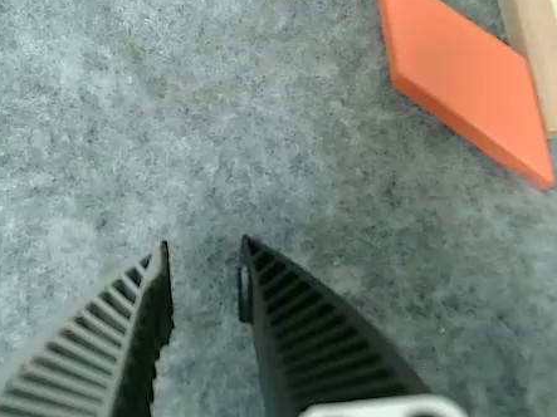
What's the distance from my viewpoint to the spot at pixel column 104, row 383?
Approx. 8.8 cm

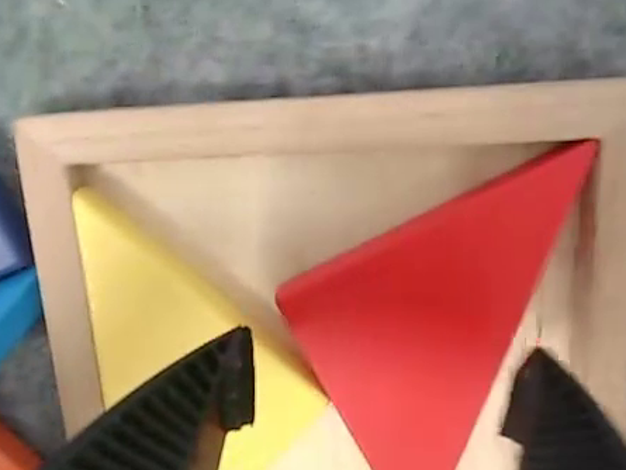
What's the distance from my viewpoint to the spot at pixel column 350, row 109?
Approx. 11.8 cm

